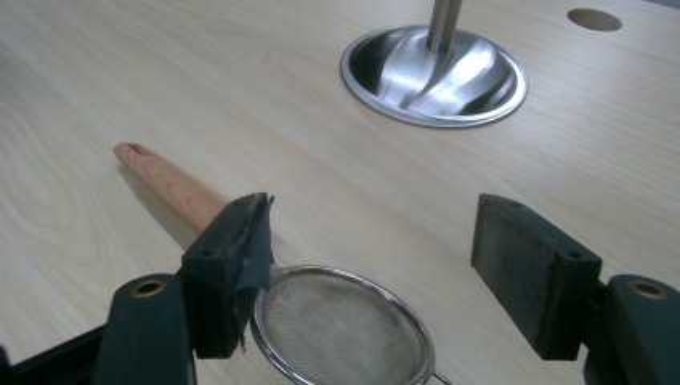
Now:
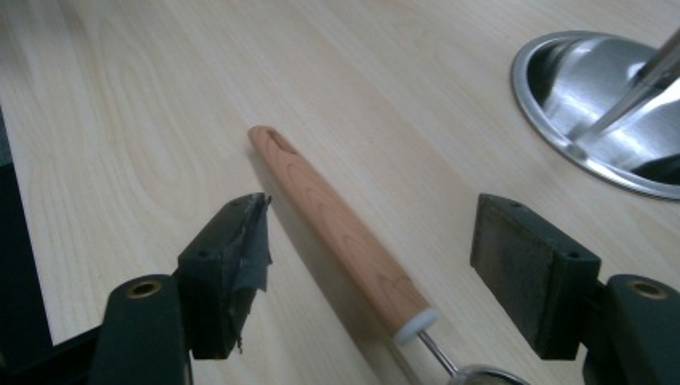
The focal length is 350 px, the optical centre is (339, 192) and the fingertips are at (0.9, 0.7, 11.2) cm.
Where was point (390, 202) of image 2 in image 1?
[244, 178]
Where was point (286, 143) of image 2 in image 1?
[145, 151]
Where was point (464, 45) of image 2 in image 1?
[302, 53]
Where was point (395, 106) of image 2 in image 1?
[246, 109]
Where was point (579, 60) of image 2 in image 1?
[399, 47]
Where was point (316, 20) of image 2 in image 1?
[176, 58]
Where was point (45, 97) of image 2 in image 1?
out of view
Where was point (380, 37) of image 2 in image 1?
[232, 61]
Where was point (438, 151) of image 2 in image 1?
[282, 133]
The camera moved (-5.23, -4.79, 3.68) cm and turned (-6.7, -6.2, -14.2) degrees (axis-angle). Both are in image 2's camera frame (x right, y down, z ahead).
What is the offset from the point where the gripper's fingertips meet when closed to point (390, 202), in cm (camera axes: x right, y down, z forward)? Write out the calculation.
Same point in image 1: (244, 178)
Lens distortion: small
With the camera's turn undone = (244, 178) rotated by (6.7, 6.2, 14.2) degrees = (293, 120)
Disparity in x = 293 − 390 = -97 px
Pixels from centre = 293 − 339 = -46 px
Depth = (focal length × move right − pixels from centre × move ahead) ÷ disparity = (350 × (-5.23) − (-46) × 3.68) ÷ (-97) = (-1830.5 − (-169.28)) ÷ (-97) = -1661.22 ÷ (-97) = 17.1 cm
Right of the camera = (x − centre x) × depth ÷ focal length = (390 − 339) × 17.1 ÷ 350 = 2.5 cm
Down from the camera = (y − centre y) × depth ÷ focal length = (202 − 192) × 17.1 ÷ 350 = 0.5 cm
Offset = (right, down, depth) − fingertips = (2.5, 0.5, 17.1) − (0.9, 0.7, 11.2) = (1.6, -0.2, 5.9) cm
Would the fingertips close on that exact spot? no
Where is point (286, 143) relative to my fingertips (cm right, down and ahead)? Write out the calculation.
Same point in image 1: (145, 151)
Lens distortion: small
With the camera's turn undone = (145, 151) rotated by (6.7, 6.2, 14.2) degrees = (207, 71)
Disparity in x = 207 − 286 = -79 px
Pixels from centre = 207 − 339 = -132 px
Depth = (focal length × move right − pixels from centre × move ahead) ÷ disparity = (350 × (-5.23) − (-132) × 3.68) ÷ (-79) = (-1830.5 − (-485.76)) ÷ (-79) = -1344.74 ÷ (-79) = 17.0 cm
Right of the camera = (x − centre x) × depth ÷ focal length = (286 − 339) × 17.0 ÷ 350 = -2.6 cm
Down from the camera = (y − centre y) × depth ÷ focal length = (143 − 192) × 17.0 ÷ 350 = -2.4 cm
Offset = (right, down, depth) − fingertips = (-2.6, -2.4, 17.0) − (0.9, 0.7, 11.2) = (-3.5, -3.1, 5.8) cm
Would the fingertips close on that exact spot? no
